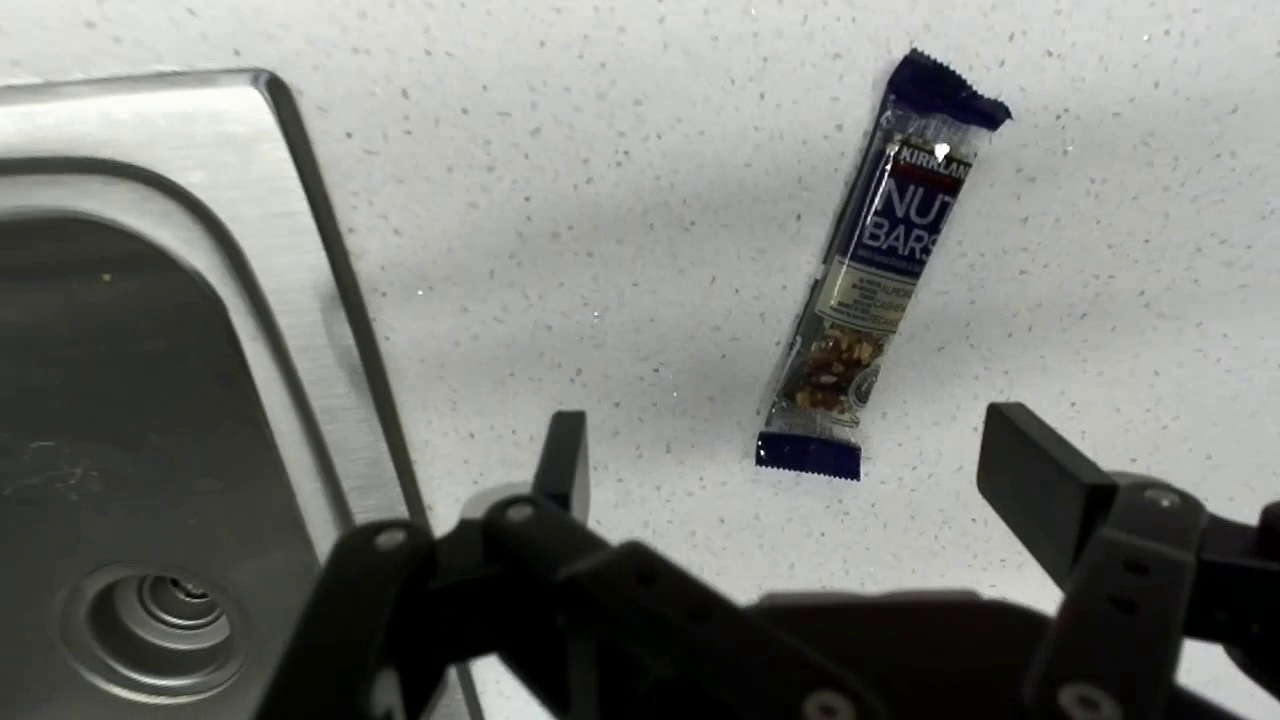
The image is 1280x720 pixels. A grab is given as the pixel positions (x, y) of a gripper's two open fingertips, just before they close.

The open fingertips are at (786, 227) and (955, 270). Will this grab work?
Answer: Yes

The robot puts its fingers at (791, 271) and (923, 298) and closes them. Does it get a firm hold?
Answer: Yes

